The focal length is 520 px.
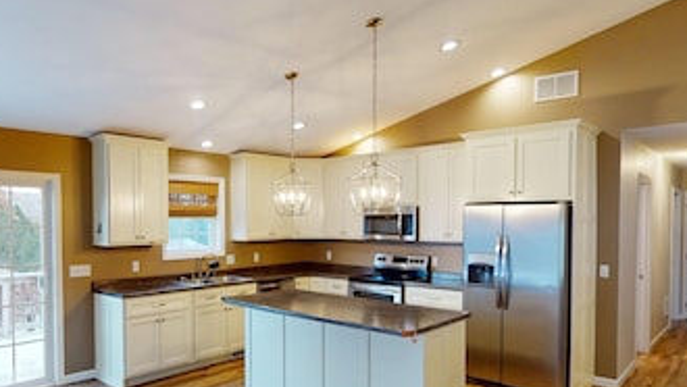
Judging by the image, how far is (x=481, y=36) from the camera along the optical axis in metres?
4.61

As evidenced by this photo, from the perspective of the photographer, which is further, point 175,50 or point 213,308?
point 213,308

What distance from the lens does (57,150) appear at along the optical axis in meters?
4.75

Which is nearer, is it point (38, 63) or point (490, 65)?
point (38, 63)

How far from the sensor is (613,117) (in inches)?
198

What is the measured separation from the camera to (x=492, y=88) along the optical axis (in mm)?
5672

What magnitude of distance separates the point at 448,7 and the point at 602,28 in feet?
6.25

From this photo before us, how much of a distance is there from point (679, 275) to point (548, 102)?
15.6 ft

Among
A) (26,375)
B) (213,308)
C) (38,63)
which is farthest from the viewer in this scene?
(213,308)

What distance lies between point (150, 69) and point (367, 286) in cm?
315

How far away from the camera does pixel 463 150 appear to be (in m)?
5.57

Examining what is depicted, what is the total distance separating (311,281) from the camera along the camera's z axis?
6.27 meters

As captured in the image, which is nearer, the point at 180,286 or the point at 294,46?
the point at 294,46

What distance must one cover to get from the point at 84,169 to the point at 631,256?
5.49 m

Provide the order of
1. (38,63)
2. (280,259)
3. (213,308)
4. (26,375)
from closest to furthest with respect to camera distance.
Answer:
(38,63)
(26,375)
(213,308)
(280,259)

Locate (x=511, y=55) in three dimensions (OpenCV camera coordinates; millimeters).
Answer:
(1526, -1262, 5144)

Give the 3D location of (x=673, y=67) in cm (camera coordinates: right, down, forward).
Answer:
(277, -104, 481)

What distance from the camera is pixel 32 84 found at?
3740 millimetres

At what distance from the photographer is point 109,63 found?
12.1 feet

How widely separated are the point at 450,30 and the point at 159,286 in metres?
3.58

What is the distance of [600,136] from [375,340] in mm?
3013

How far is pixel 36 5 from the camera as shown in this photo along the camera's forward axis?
2.88m

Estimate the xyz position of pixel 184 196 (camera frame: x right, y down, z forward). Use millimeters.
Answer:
(-1823, 51, 5789)
